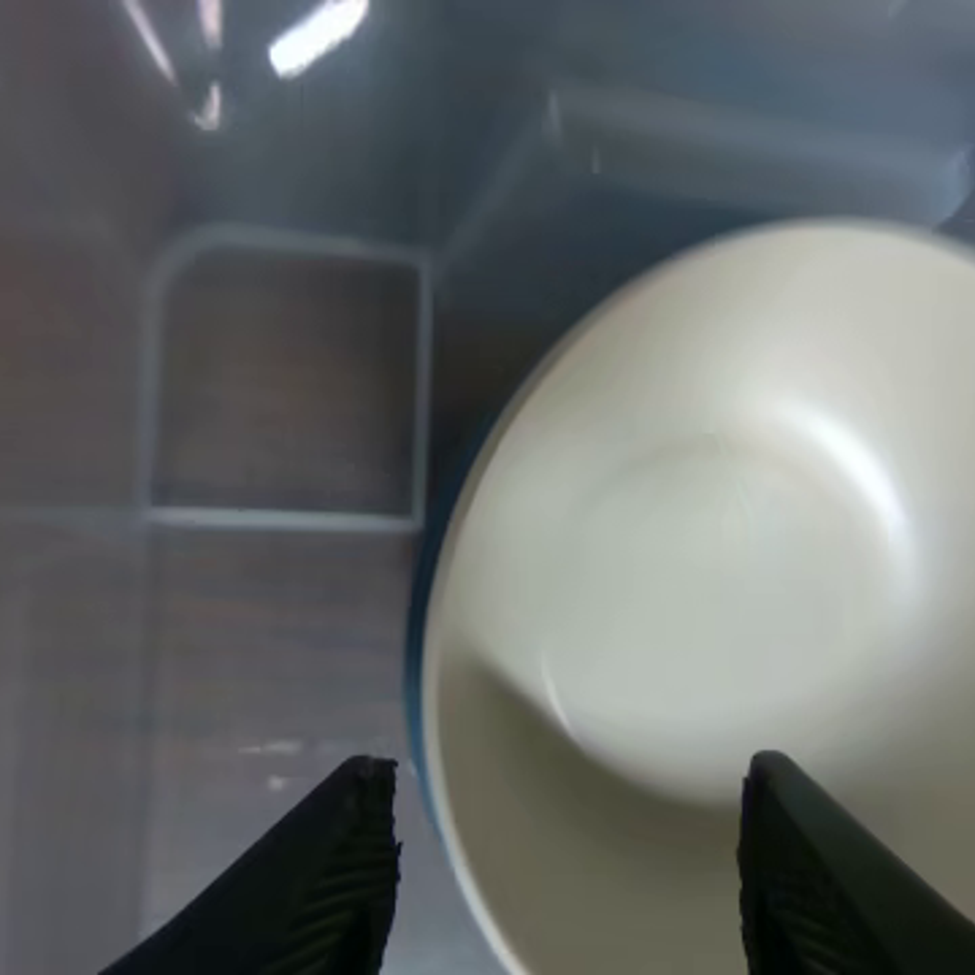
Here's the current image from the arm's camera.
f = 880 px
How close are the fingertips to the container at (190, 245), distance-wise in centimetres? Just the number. 18.7
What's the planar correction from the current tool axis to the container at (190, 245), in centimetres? left: 9.2 and up: 2.9
